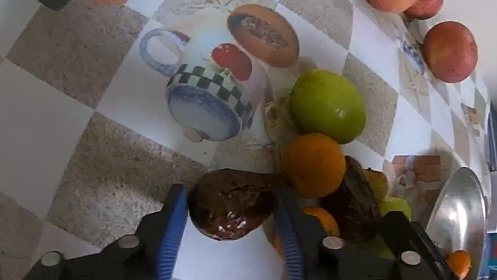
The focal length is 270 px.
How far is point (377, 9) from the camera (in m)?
0.229
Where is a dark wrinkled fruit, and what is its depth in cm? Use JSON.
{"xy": [231, 207], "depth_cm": 11.0}
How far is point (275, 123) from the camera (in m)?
0.155
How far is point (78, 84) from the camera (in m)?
0.119
